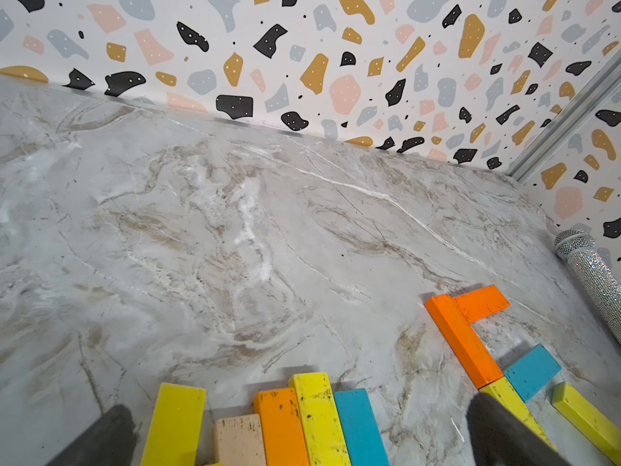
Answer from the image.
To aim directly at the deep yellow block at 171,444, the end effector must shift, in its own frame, down.
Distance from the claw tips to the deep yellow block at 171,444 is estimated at 13.2 centimetres.
